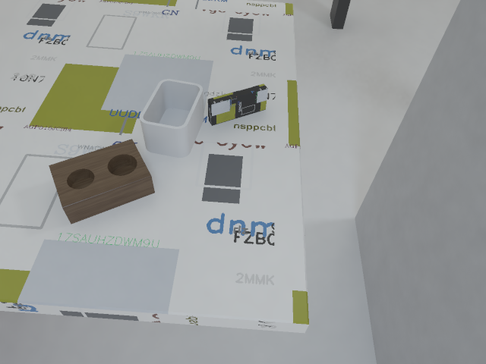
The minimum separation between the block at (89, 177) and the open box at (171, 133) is 1.7cm.
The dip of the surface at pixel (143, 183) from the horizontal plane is 89 degrees.
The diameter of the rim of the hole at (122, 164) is 3.4cm.
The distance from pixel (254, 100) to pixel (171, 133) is 14.1cm.
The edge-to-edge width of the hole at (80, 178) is 3.0cm.
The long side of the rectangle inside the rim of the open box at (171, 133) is 8.5cm.
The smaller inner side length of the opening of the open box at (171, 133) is 5.4cm.
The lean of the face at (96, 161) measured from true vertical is 90 degrees.
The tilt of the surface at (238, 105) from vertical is 0 degrees.
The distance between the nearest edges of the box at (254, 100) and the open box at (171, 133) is 0.7cm.
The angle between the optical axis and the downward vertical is 39 degrees.
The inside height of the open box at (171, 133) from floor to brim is 4.8cm.
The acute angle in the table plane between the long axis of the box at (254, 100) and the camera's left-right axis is 27 degrees.
